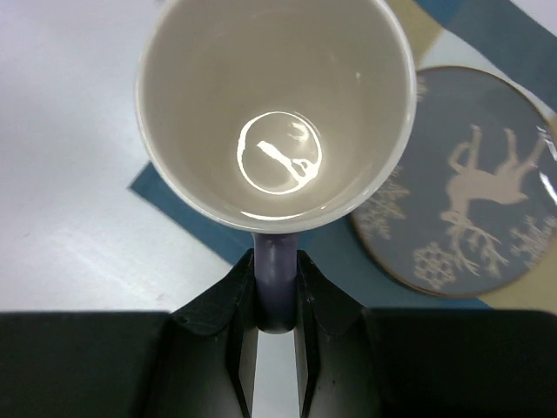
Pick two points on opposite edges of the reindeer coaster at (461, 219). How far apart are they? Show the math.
Real span: about 21.4 cm
Edges: (421, 290), (516, 89)
Span in pixels = sqrt((516 - 421)^2 + (290 - 89)^2) = 222 px
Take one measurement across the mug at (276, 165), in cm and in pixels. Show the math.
Real span: about 6.6 cm
Edges: (154, 165), (395, 165)
Span in pixels = 395 - 154 = 241 px
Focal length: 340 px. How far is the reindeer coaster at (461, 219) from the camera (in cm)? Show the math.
Depth = focal length * real span / span in pixels = 340 * 21.4 / 222 = 32.8 cm
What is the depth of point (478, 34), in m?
0.333
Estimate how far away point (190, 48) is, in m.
0.107
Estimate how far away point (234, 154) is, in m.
0.144
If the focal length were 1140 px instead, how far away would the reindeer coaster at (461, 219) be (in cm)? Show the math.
Depth = focal length * real span / span in pixels = 1140 * 21.4 / 222 = 109.9 cm
